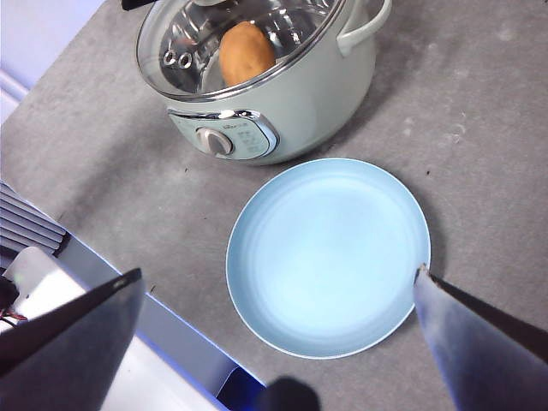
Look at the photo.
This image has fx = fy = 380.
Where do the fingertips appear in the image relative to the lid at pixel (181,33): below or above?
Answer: Below.
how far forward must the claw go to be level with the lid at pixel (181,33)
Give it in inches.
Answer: 15.7 inches.
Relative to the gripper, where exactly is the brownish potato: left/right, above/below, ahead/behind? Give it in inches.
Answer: Left 1.4 inches, then up 2.9 inches, then forward 13.0 inches.
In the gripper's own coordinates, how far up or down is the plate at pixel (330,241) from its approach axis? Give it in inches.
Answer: Down 4.1 inches.
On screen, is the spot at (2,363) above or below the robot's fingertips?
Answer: Below.
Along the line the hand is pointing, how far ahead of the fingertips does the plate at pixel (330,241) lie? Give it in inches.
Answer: 9.3 inches.
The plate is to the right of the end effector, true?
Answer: Yep.
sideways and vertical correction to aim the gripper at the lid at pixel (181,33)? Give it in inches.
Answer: Left 4.7 inches, then up 3.7 inches.
